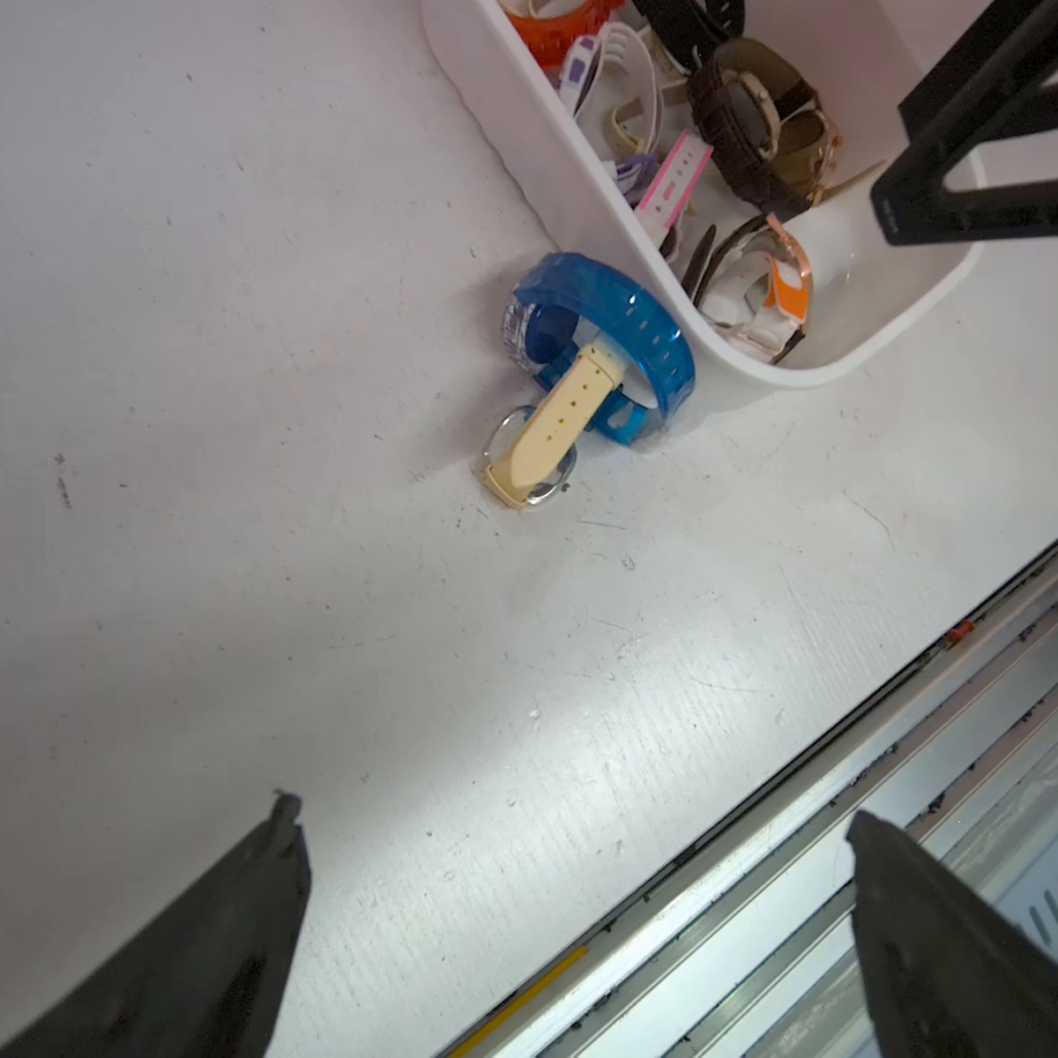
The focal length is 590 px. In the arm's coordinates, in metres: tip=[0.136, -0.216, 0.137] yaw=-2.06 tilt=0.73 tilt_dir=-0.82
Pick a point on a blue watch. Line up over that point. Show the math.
Blue watch: at (577, 299)
Spot straight below the gripper: (474, 744)
Error right in the picture: about 0.023 m
Error up in the picture: about 0.139 m
Picture right, in the arm's axes = (cos(yaw), sin(yaw)) = (cos(-2.06), sin(-2.06)) = (-0.470, -0.883)
Picture up, in the arm's axes = (-sin(yaw), cos(yaw)) = (0.883, -0.470)
Move = error right * picture right + error up * picture up = 0.023 * (-0.470, -0.883) + 0.139 * (0.883, -0.470) = (0.112, -0.086) m
Goal = tip + move = (0.136, -0.216) + (0.112, -0.086) = (0.248, -0.302) m
Length of the move = sqrt(0.112^2 + (-0.086)^2) = 0.141 m
Lined up already (within 0.02 m)? 0.141 >= 0.02, so no
